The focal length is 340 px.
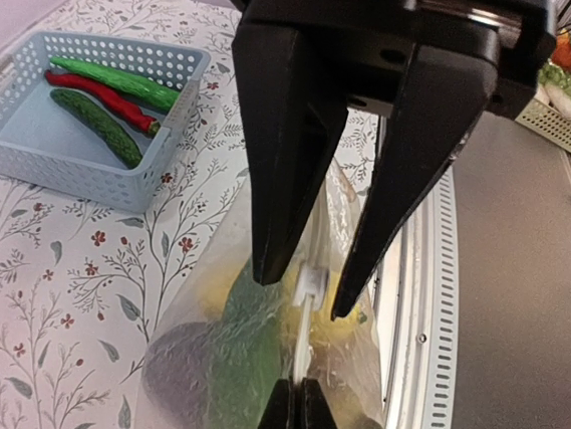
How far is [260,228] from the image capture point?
3.95 inches

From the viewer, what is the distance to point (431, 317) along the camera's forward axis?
35.5cm

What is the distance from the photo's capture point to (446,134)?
73mm

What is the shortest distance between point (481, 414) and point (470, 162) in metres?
0.395

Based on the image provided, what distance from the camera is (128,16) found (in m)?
0.548

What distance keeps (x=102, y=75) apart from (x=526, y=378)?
0.693 meters

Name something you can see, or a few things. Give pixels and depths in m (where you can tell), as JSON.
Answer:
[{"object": "zipper", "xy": [301, 354]}, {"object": "basket", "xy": [127, 188], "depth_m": 0.302}]

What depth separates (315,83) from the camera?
0.097 meters

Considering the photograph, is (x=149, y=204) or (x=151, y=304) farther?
(x=149, y=204)

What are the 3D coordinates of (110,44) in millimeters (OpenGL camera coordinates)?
(-235, 227, -380)

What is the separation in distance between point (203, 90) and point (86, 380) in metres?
0.399

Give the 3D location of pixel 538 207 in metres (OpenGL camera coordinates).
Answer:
(0.463, 0.014, -0.509)

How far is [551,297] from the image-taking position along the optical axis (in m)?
0.409

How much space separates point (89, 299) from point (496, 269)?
501mm

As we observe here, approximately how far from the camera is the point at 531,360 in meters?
0.347

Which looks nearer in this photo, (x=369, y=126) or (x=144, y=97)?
(x=144, y=97)

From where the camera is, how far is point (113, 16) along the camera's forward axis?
54.3 cm

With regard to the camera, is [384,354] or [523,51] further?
[384,354]
